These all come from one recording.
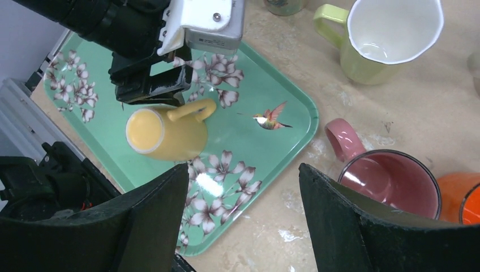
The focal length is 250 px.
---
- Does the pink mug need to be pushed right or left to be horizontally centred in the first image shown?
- Left
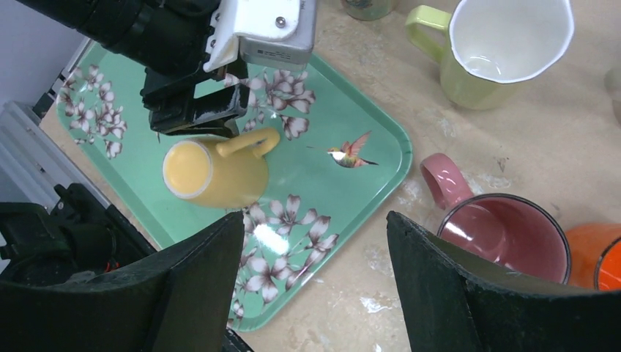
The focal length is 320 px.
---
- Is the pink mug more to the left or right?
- Right
